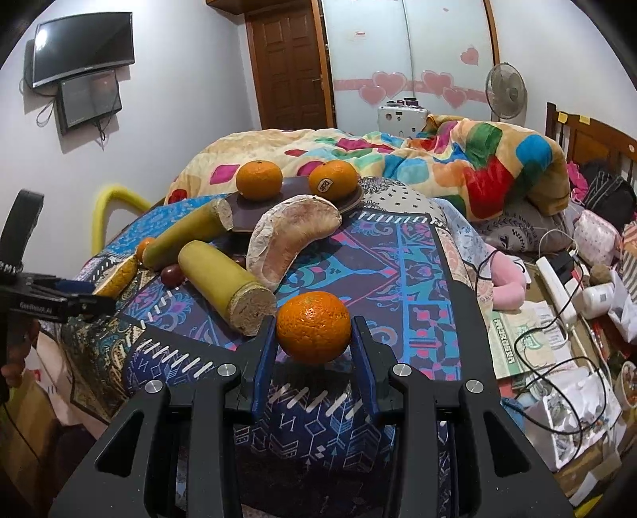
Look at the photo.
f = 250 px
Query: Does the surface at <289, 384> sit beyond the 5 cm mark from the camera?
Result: yes
